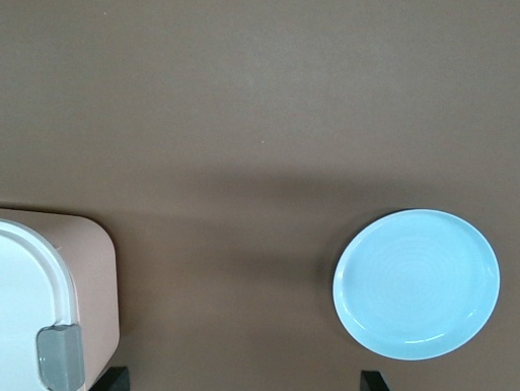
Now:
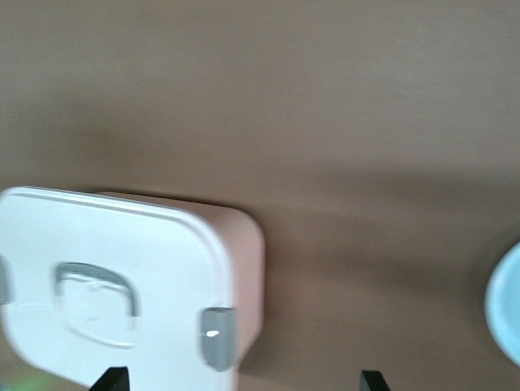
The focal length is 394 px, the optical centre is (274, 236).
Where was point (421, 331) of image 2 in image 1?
[279, 325]
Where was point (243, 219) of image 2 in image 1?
[91, 228]
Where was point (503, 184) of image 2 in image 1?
[338, 184]
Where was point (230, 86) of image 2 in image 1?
[66, 82]
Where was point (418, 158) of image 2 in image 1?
[264, 161]
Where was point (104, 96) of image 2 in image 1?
out of view
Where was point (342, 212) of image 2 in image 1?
[196, 215]
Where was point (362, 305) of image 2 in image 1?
[222, 306]
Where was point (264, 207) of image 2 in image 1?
[113, 213]
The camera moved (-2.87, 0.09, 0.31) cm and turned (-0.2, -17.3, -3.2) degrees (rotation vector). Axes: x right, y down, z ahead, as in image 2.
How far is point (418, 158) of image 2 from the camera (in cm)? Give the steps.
In image 1: (264, 161)
Lens distortion: small
Corrected for the turn = (264, 161) rotated by (0.2, 17.3, 3.2) degrees = (390, 159)
Parallax in x = 390 - 418 = -28 px
Pixels from centre = 390 - 274 = 116 px
Depth = (focal length * move right - pixels from centre * move ahead) / parallax = (394 * (-2.87) - 116 * 0.31) / (-28) = (-1130.78 - 35.96) / (-28) = -1166.74 / (-28) = 41.7 cm
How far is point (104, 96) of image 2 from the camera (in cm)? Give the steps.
In image 1: out of view, so can't triangulate
Depth by eye ~ 53.9 cm
